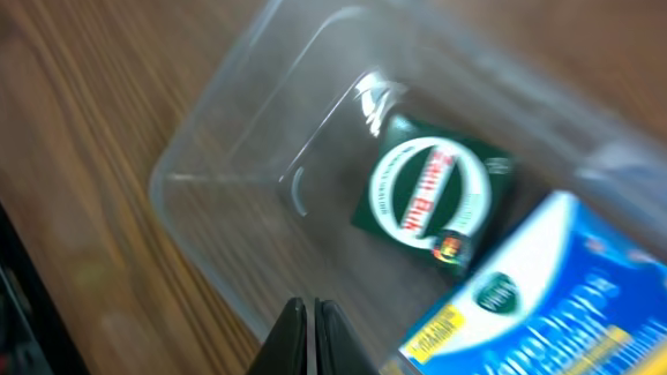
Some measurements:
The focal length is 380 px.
10 in: is point column 557, row 102 farther than that from the camera? Answer in JSON.
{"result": false}
Guess how far point column 463, row 139 is from the lens. Report lengths in inches. Answer in JSON.
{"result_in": 7.3}
Farther one, point column 531, row 201 or point column 225, row 229? Answer in JSON.
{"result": "point column 225, row 229"}
Need to know the nearer one: point column 386, row 32 or point column 665, row 291. Answer in JSON.
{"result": "point column 665, row 291"}
Camera distance of point column 627, row 54, in inches? Answer in JSON.
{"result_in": 7.5}
